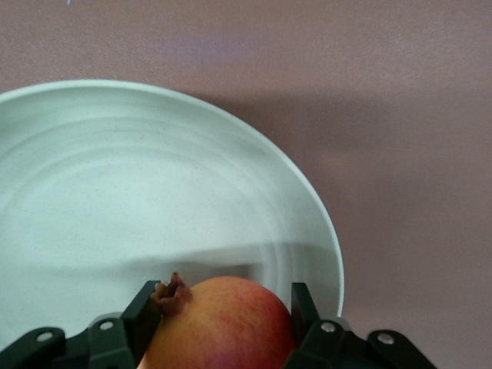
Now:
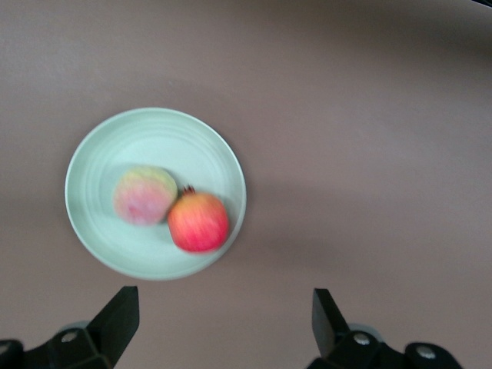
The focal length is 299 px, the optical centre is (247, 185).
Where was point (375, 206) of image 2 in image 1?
out of view
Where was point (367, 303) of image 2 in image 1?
out of view
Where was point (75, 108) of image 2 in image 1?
out of view
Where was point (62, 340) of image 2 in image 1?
on the gripper
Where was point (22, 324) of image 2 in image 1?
out of view
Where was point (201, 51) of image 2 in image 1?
out of view
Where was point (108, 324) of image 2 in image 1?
on the gripper
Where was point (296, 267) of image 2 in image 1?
[457, 350]
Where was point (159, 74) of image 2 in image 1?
out of view
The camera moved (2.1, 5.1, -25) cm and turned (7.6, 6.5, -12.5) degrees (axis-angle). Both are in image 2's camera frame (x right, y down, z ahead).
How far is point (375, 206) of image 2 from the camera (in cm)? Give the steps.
In image 1: out of view, so can't triangulate
Estimated depth ~ 46.2 cm
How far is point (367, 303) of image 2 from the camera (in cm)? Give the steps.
In image 1: out of view, so can't triangulate
Estimated depth ~ 49.1 cm
